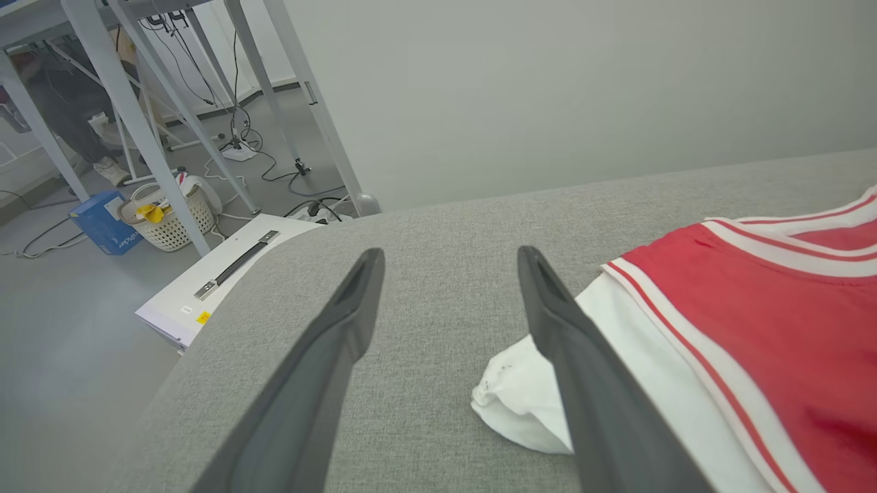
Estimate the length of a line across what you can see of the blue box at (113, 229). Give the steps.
Real size ≈ 19.0 cm
Endpoints: (90, 198), (129, 249)
Size in pixels = √((129 - 90)² + (249 - 198)²) = 64 px
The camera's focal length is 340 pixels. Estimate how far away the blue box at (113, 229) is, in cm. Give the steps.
Depth = focal length × real size / size in pixels = 340 × 19.0 / 64 = 100.9 cm
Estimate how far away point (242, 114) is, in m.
1.824
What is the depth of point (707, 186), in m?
0.278
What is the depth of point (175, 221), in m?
0.955
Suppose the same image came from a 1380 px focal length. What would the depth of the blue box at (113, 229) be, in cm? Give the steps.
Depth = focal length × real size / size in pixels = 1380 × 19.0 / 64 = 409.7 cm
